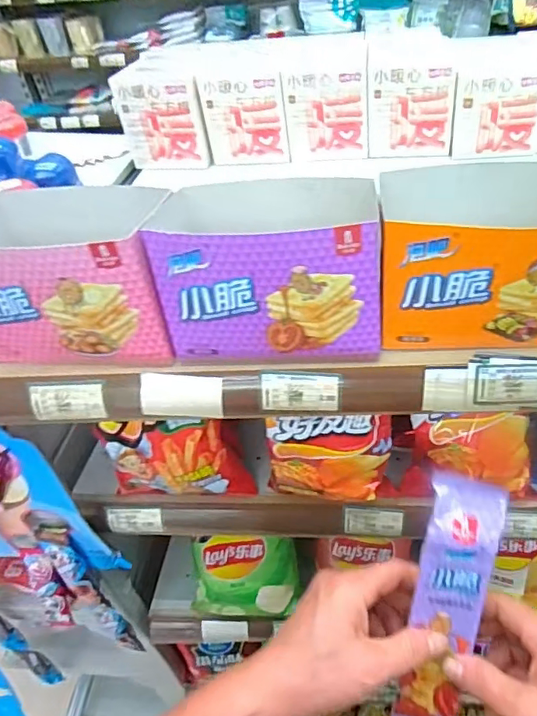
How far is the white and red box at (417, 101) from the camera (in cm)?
71.0
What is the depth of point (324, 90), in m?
0.675
